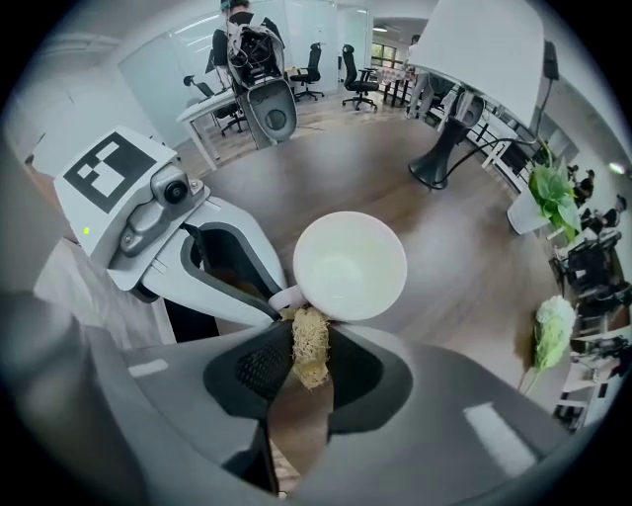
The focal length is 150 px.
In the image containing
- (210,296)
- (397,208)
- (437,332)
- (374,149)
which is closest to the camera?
(210,296)

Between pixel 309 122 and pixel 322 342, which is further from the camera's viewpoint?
pixel 309 122

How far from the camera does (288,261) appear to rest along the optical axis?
0.654ft

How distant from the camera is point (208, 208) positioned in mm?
106

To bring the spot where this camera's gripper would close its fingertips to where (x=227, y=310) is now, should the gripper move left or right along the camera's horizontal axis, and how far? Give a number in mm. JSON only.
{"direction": "left", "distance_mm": 51}

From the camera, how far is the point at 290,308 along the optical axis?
10.4cm

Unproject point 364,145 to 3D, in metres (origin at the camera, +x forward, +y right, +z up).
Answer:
(0.306, 0.118, 0.246)

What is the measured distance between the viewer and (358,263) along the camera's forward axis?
10.9 centimetres

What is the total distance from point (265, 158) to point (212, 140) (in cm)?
289.9

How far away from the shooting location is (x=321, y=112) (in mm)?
1959

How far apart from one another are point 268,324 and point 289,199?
0.662ft

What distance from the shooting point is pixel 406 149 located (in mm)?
301

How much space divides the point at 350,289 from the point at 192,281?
0.109 m

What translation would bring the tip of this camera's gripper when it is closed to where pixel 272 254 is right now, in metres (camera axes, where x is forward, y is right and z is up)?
(0.012, -0.029, 0.048)

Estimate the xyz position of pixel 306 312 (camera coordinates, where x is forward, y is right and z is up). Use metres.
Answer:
(0.110, -0.007, -0.050)

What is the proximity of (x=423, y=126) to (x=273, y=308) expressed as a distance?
26.96 inches

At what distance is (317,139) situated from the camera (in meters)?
0.322

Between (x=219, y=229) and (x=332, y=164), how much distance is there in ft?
0.842

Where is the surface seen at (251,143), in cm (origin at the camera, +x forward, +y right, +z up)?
(172.2, -88.9, 145.2)

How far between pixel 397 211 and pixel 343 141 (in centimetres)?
23.0

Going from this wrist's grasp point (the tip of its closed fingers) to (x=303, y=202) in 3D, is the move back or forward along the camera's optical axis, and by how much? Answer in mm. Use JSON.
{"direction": "forward", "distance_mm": 134}

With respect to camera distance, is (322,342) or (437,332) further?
(437,332)

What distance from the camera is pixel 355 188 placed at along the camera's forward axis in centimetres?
24.8

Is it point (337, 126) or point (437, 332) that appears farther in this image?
point (337, 126)

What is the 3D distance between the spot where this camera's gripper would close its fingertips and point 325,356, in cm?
3.4

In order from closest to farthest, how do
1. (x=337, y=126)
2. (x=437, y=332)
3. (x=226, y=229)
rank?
(x=226, y=229)
(x=437, y=332)
(x=337, y=126)

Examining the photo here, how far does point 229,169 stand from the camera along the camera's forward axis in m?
0.297
